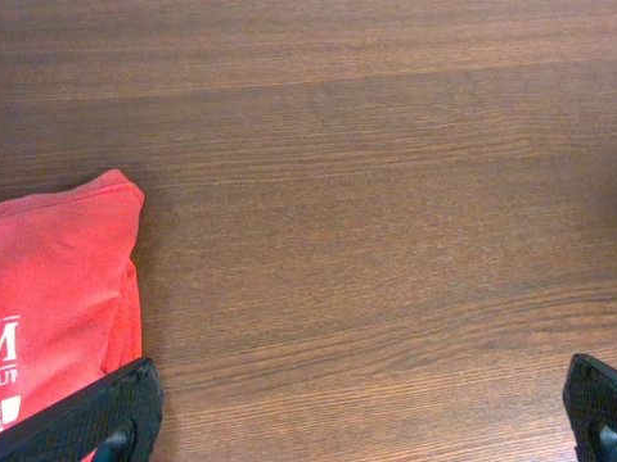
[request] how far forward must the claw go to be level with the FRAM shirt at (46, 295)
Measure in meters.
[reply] approx. 0.160 m
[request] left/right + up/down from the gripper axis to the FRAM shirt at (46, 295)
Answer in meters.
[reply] left: 0.215 m and down: 0.089 m
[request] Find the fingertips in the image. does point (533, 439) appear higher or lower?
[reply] lower
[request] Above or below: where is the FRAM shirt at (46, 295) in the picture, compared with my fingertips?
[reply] above
